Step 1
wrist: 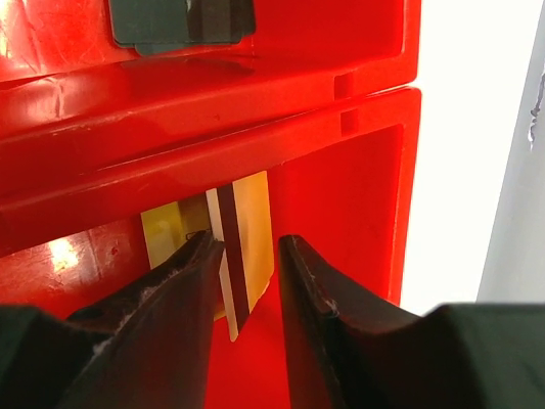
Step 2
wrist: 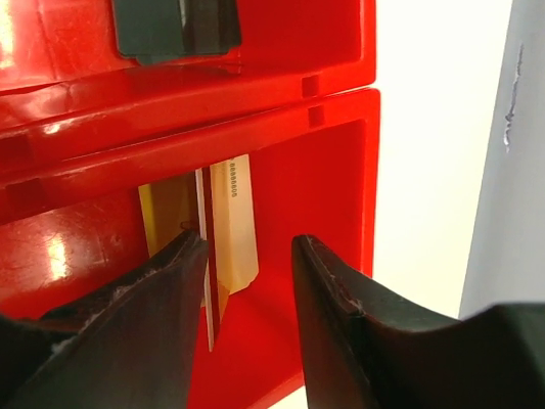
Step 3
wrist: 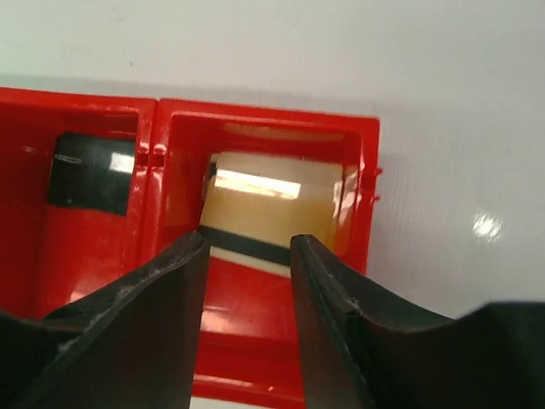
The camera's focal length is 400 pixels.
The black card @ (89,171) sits 0.290 meters from the camera.
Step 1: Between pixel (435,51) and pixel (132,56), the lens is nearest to pixel (132,56).
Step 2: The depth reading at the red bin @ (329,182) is 0.176 meters.
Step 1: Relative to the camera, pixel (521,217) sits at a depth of 0.410 meters.
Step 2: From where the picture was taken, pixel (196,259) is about 0.130 meters away.
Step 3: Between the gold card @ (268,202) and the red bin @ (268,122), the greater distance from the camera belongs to the gold card.
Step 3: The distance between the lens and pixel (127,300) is 0.079 meters.
